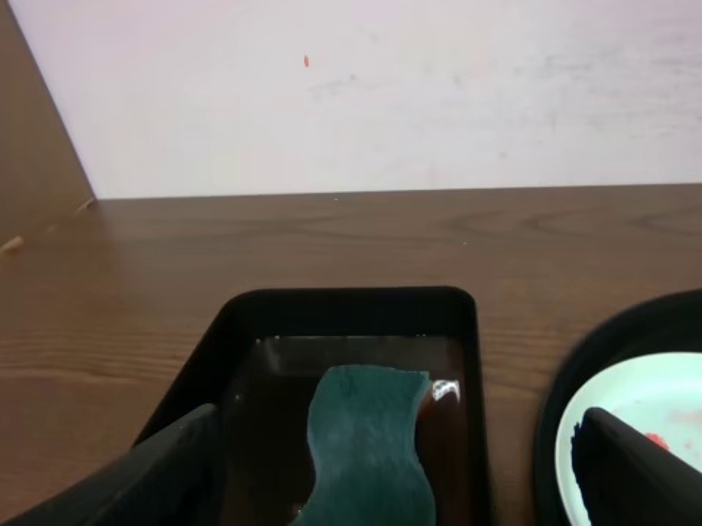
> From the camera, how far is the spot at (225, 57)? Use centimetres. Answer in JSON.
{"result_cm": 57.2}
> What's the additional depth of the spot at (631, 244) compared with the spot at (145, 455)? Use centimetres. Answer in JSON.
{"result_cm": 36.2}
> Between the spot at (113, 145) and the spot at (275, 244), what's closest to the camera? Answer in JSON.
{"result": "spot at (275, 244)"}
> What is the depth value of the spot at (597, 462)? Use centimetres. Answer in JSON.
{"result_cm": 8.2}
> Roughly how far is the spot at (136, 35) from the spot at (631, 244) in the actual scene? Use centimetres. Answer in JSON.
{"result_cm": 59.6}
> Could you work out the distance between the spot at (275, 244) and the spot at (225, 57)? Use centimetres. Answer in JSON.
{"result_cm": 23.2}
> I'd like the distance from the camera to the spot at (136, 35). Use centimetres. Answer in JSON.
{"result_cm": 58.1}
